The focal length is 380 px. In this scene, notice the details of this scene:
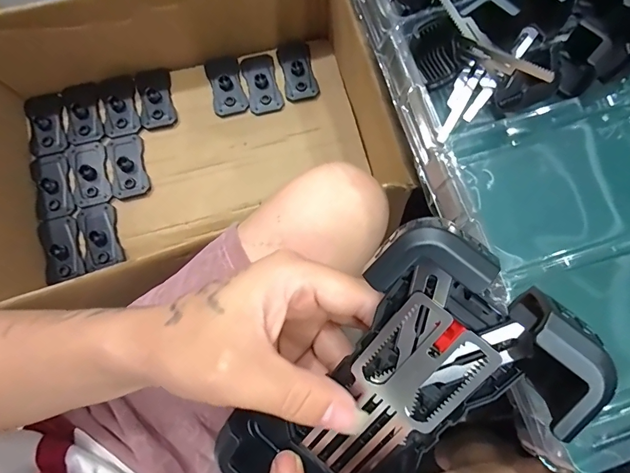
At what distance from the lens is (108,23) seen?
1.982ft

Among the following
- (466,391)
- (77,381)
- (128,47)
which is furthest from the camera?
(128,47)

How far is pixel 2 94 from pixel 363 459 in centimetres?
80.3

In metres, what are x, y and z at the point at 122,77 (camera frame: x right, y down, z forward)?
(-0.352, -0.290, 0.716)

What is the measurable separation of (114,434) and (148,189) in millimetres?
431

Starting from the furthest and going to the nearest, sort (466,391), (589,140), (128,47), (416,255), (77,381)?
(128,47) > (589,140) > (77,381) > (466,391) > (416,255)

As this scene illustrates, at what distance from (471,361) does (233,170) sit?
1.964ft

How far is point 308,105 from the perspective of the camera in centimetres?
68.8

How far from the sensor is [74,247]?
2.116 ft

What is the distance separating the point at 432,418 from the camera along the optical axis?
0.524 feet

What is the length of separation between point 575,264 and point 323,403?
285 mm

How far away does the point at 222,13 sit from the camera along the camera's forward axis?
0.64 metres

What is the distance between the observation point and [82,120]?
682 mm

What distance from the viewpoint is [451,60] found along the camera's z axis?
0.907 ft

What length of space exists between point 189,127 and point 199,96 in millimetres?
61

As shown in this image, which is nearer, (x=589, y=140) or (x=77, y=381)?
(x=77, y=381)

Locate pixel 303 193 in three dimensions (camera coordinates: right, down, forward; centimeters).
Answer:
(-0.9, -3.7, 33.2)

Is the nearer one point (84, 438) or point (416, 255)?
point (416, 255)

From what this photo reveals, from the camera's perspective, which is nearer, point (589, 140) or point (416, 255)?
point (416, 255)

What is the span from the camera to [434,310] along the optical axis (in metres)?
0.15

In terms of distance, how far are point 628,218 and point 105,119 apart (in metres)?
0.75

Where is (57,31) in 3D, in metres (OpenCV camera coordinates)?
(-0.384, -0.307, 0.588)

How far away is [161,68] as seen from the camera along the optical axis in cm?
73.5
